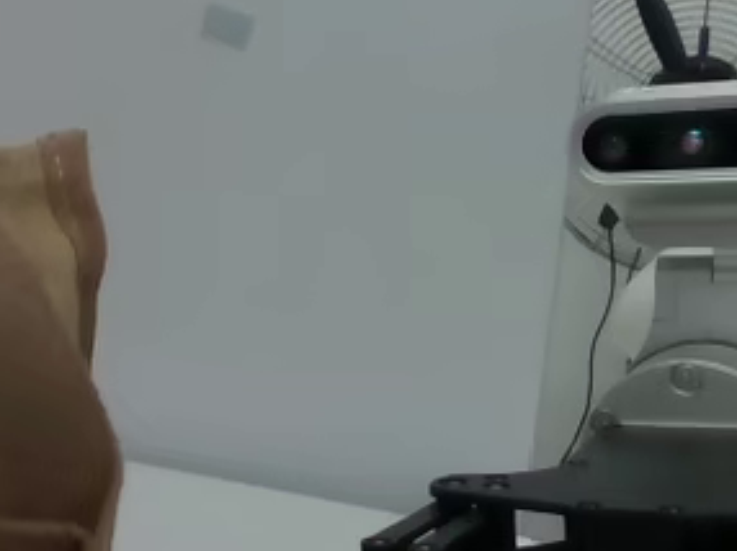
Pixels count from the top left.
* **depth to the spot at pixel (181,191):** 0.935 metres
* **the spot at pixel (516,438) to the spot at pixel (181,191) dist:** 0.244 metres
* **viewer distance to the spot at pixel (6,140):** 0.952 metres
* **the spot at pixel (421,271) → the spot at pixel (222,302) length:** 0.121 metres
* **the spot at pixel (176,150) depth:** 0.933 metres
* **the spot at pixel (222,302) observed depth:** 0.938 metres
